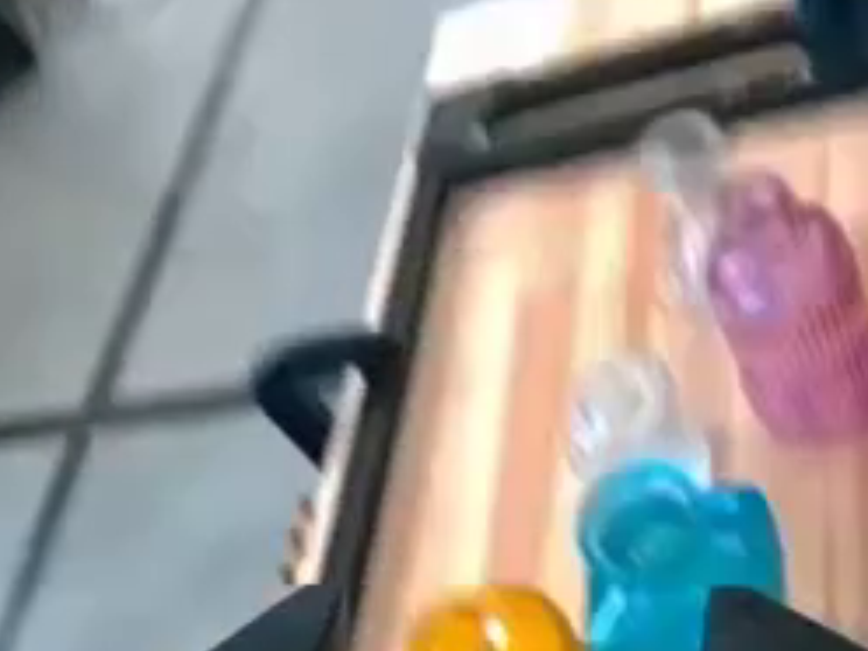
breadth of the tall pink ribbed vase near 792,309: 5.9 cm
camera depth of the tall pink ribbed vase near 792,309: 46.8 cm
